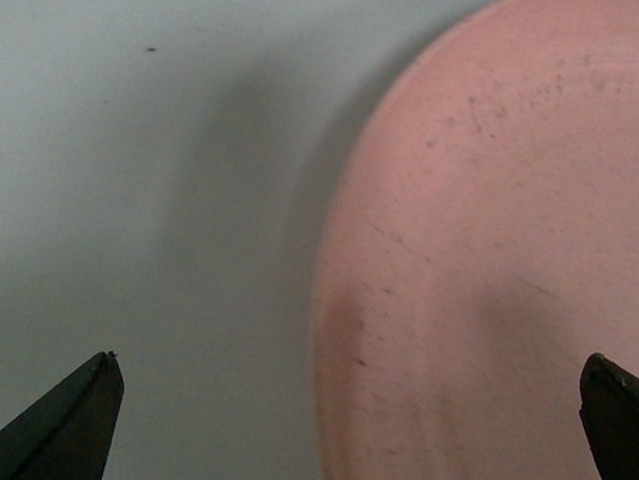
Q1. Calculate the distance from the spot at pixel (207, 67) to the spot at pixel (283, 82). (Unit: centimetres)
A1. 2.4

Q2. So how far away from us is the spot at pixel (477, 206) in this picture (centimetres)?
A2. 16.2

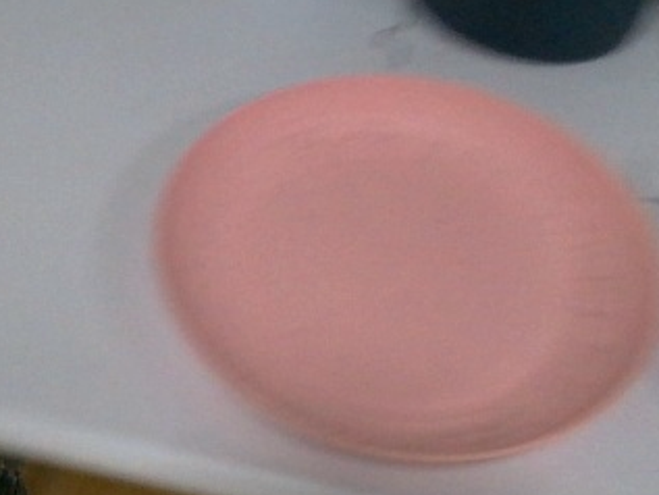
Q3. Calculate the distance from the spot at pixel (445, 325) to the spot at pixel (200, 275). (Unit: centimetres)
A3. 11.7

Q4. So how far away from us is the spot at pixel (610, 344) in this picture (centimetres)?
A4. 37.8

